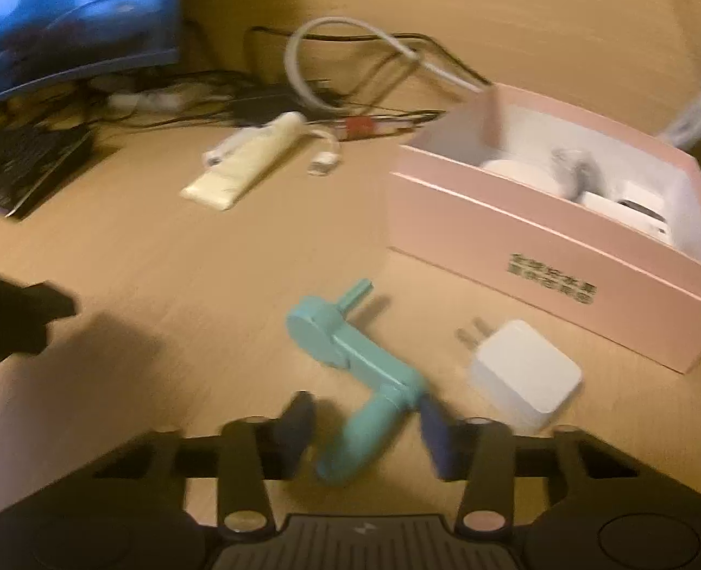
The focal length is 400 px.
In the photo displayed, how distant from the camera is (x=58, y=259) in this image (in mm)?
256

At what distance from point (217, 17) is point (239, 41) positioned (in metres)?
0.052

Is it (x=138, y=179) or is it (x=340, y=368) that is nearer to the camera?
(x=340, y=368)

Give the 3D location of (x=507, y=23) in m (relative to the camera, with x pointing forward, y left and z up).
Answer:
(0.313, -0.150, 0.258)

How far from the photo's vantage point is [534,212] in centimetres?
17.9

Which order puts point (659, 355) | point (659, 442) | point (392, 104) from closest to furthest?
point (659, 442) → point (659, 355) → point (392, 104)

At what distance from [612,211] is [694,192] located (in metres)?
0.104

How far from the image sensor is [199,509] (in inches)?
4.95

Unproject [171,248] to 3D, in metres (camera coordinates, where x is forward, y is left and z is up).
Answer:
(0.255, 0.121, 0.026)

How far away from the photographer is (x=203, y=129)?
0.413m

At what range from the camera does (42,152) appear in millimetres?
329

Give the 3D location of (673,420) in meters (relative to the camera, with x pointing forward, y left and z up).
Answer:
(0.151, -0.167, -0.068)

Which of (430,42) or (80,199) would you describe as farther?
(430,42)

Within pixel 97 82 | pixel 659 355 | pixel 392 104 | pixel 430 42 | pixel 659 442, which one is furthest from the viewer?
pixel 97 82

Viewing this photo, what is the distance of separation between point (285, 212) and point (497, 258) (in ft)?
0.492

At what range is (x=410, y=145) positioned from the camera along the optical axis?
0.211 meters

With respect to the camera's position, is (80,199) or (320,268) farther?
(80,199)

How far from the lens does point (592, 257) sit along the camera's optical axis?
0.172m

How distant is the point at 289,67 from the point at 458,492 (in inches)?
14.87

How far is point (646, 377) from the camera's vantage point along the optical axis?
0.564ft

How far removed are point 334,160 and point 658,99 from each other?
1.073 feet

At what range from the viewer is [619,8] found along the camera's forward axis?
0.247 metres

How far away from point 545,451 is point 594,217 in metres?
0.131
